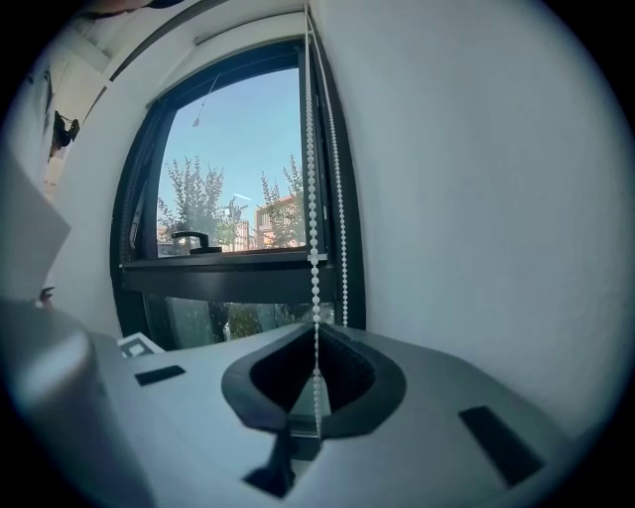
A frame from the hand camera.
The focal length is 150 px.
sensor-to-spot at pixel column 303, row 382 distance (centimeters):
8.2
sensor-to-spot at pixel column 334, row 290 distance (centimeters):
25.0
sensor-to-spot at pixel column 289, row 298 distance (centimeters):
25.5
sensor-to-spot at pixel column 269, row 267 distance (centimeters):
25.5
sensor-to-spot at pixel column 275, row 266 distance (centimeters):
25.4
